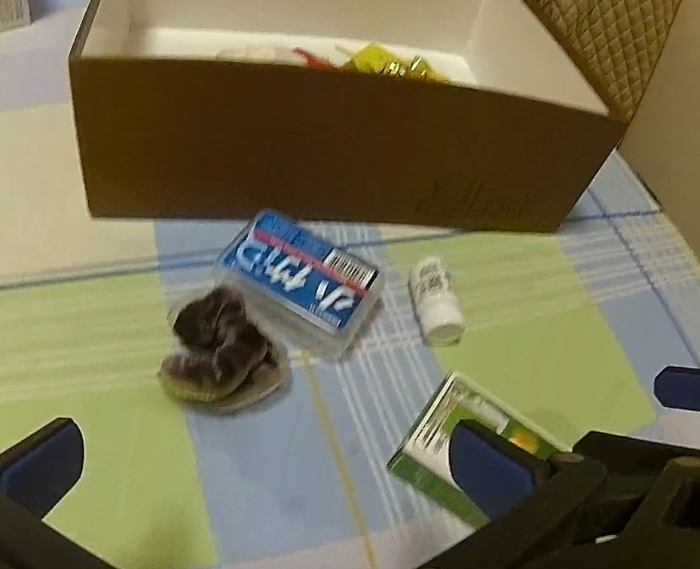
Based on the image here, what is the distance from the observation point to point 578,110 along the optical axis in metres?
0.314

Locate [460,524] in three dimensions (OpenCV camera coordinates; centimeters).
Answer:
(6.0, 12.2, 26.8)

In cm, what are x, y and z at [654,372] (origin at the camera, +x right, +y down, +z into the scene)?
(22.4, 6.2, 36.2)

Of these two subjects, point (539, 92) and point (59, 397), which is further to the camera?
point (539, 92)

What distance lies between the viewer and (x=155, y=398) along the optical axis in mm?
270

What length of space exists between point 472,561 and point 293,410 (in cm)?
22.5

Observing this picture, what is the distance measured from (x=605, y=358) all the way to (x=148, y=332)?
0.973 feet

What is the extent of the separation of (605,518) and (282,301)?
8.72 inches

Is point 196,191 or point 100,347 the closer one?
point 100,347

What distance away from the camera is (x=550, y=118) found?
318 mm

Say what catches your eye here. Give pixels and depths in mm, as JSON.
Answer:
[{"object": "green-and-white carton", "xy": [433, 455], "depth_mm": 254}, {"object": "blue card box", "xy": [301, 278], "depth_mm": 299}, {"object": "small white bottle", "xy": [435, 302], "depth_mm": 321}, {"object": "dark wrapped snack", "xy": [219, 353], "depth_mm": 256}, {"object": "brown open box", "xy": [327, 161], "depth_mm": 322}]

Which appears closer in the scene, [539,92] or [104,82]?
[104,82]

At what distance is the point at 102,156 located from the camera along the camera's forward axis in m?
0.286

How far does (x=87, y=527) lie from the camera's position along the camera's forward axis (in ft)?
0.727

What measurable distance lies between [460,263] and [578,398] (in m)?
0.120

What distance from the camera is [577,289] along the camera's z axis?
0.391 meters

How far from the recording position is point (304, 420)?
284 millimetres

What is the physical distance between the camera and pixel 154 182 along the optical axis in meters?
0.311
